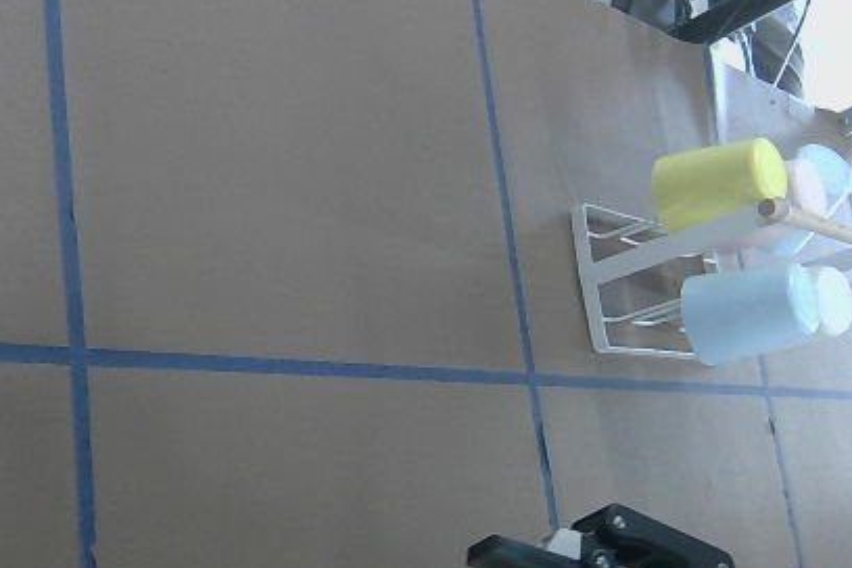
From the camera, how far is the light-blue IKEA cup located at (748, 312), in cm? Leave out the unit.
79.2
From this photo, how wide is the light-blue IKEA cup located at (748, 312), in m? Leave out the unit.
0.068
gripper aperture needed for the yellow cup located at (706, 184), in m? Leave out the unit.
0.055
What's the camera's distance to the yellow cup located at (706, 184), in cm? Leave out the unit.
77.2
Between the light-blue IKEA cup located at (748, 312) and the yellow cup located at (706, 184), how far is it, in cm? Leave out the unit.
11.1
